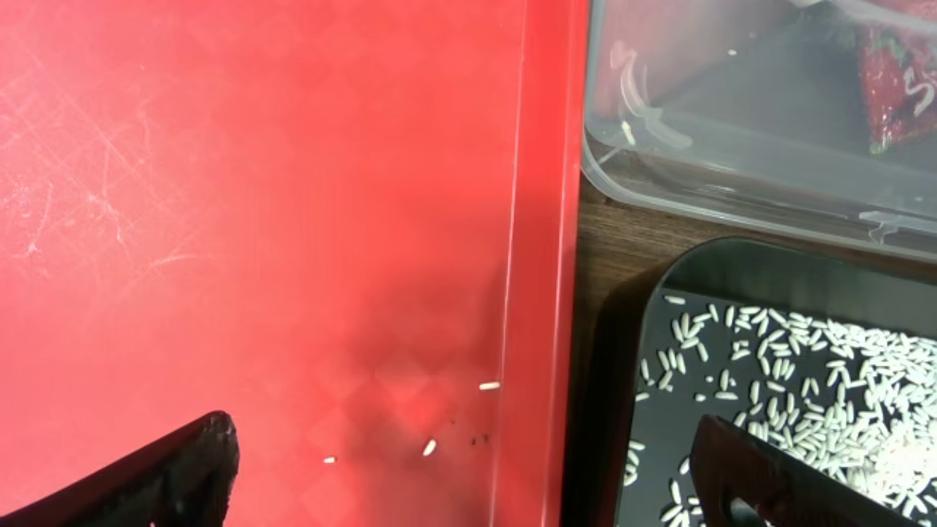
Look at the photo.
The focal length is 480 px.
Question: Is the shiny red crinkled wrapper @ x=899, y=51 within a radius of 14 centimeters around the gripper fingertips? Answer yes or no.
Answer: no

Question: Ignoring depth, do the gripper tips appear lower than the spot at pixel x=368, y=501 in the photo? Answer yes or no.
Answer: no

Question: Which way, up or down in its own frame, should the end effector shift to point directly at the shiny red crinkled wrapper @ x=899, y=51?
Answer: up

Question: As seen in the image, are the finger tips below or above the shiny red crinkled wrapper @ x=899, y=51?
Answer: below

